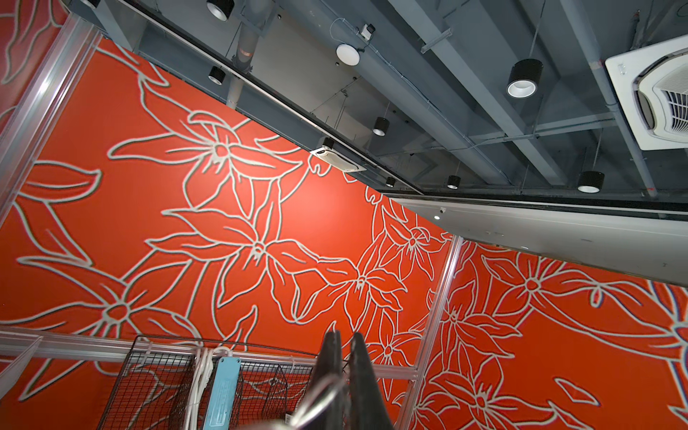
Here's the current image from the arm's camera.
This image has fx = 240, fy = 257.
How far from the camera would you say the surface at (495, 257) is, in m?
The depth is 0.895 metres.
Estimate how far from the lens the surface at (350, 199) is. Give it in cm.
76.9 centimetres.
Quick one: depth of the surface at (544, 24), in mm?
Maybe 2027 millimetres.
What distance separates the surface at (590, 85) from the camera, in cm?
217.6 centimetres or so.
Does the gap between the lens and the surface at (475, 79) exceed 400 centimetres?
No
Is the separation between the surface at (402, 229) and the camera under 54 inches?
Yes
